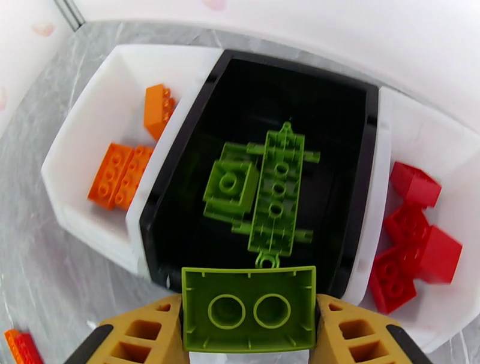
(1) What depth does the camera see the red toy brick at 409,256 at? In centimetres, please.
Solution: 14.4 centimeters.
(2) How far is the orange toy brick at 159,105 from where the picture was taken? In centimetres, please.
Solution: 21.7 centimeters.
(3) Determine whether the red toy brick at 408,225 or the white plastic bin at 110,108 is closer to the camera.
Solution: The red toy brick.
